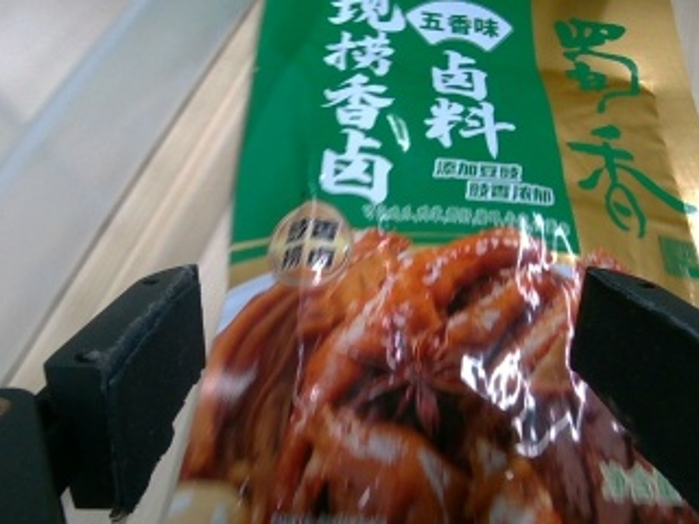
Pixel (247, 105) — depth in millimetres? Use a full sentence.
The camera sees pixel (247, 105) at a depth of 170 millimeters.
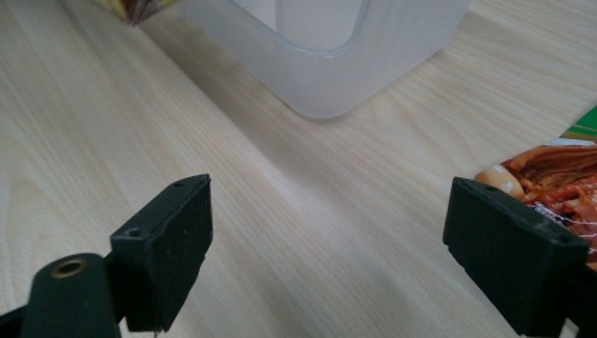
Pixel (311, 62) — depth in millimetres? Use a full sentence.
The camera sees pixel (311, 62) at a depth of 131 millimeters.
